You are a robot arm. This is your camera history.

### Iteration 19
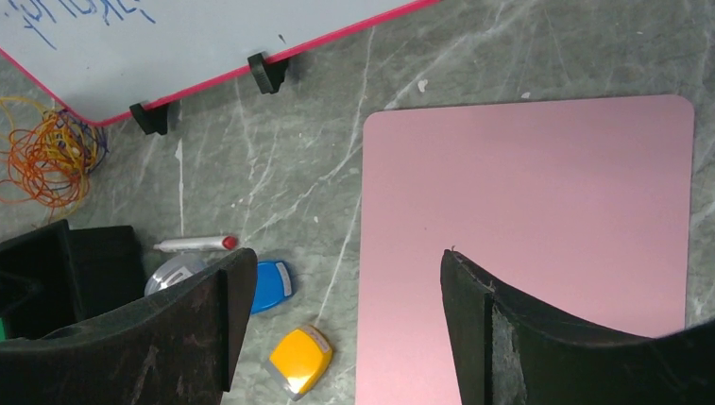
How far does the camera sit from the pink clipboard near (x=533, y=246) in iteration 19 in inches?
Roughly 11.0 in from the viewpoint.


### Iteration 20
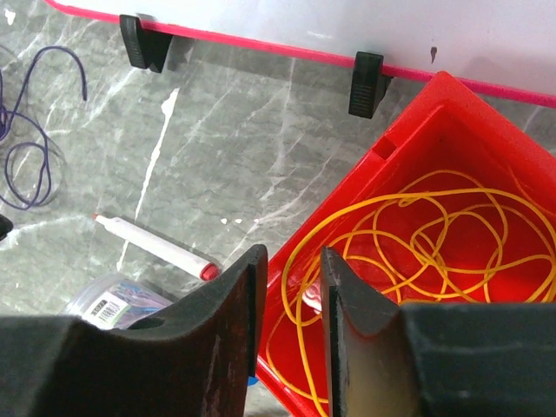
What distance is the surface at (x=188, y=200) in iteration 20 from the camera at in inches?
I'd estimate 10.6 in.

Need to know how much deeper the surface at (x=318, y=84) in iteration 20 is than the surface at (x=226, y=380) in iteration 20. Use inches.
6.0 in, approximately.

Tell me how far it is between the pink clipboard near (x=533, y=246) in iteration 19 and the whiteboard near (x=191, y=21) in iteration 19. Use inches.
About 12.2 in apart.

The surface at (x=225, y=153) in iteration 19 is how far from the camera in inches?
Estimated at 15.8 in.

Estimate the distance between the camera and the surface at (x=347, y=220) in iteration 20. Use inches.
About 6.5 in from the camera.

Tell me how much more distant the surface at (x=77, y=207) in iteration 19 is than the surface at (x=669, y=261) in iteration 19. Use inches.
The surface at (x=77, y=207) in iteration 19 is farther by 10.1 in.

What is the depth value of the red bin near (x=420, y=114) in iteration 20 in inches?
The red bin near (x=420, y=114) in iteration 20 sits about 5.3 in away.

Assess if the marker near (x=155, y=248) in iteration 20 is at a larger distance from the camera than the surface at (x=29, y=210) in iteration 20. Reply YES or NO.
NO

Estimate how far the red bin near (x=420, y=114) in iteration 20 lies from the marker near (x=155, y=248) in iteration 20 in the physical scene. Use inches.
~8.0 in

